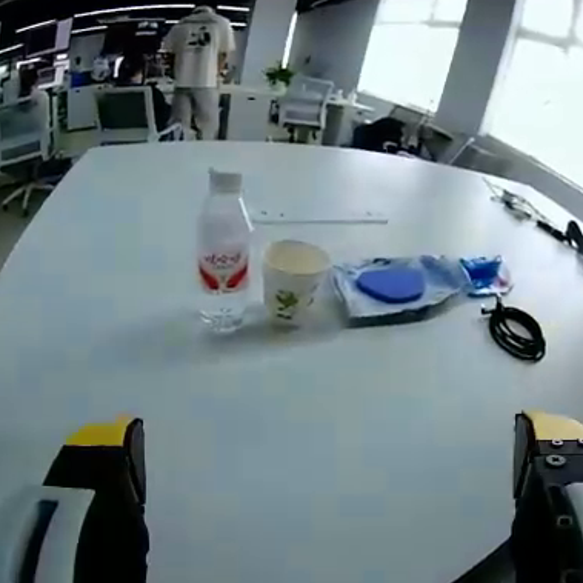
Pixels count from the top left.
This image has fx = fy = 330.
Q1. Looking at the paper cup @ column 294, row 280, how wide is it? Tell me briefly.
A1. Around 2.6 inches, I'd say.

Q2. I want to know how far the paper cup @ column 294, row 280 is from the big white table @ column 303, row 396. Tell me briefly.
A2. The distance is about 4.6 inches.

